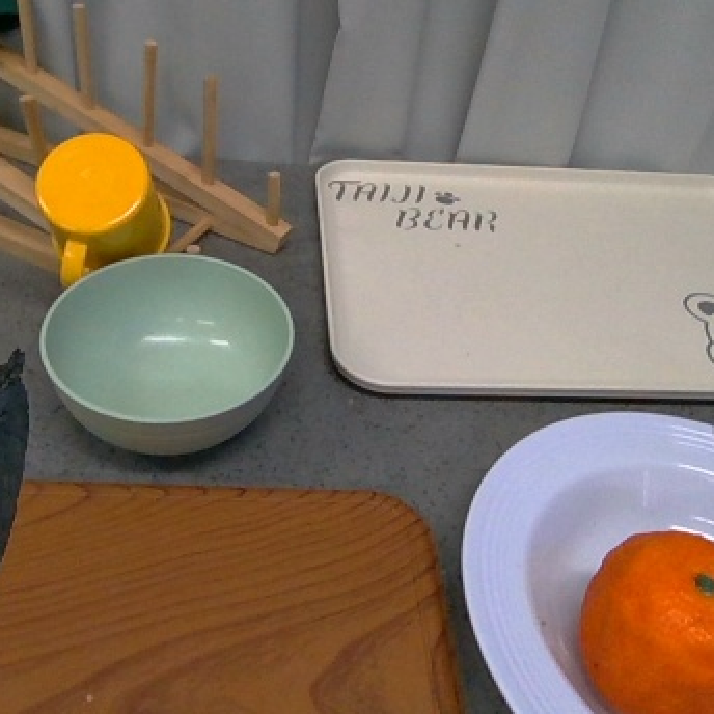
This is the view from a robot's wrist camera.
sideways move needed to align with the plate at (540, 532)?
Right by 11.0 centimetres
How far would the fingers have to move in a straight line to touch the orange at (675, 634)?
27.9 centimetres
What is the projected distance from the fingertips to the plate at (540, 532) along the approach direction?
19.4 centimetres
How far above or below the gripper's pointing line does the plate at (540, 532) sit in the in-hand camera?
Down by 24.9 centimetres
